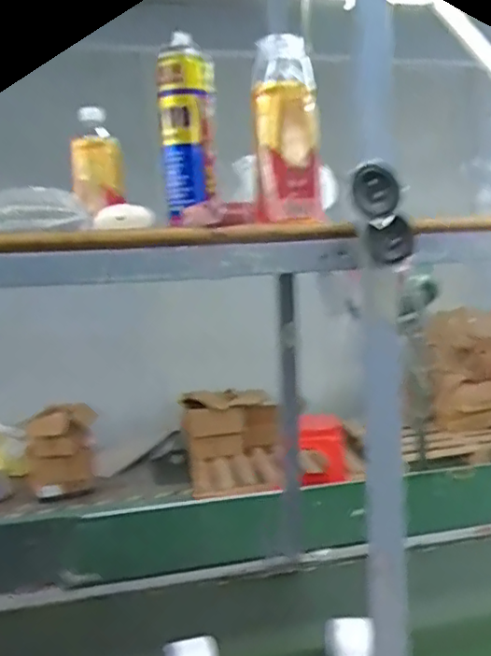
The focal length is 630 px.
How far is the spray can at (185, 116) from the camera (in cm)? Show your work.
Opposite edges: (182, 31), (192, 207)
Real size ≈ 20.1 cm
Size in pixels = √((192 - 182)² + (207 - 31)²) = 176 px
Distance = focal length · real size / size in pixels = 630 · 20.1 / 176 = 71.9 cm
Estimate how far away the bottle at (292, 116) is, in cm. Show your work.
Opposite edges: (283, 34), (290, 221)
Real size ≈ 19.3 cm
Size in pixels = √((290 - 283)² + (221 - 34)²) = 187 px
Distance = focal length · real size / size in pixels = 630 · 19.3 / 187 = 65.0 cm
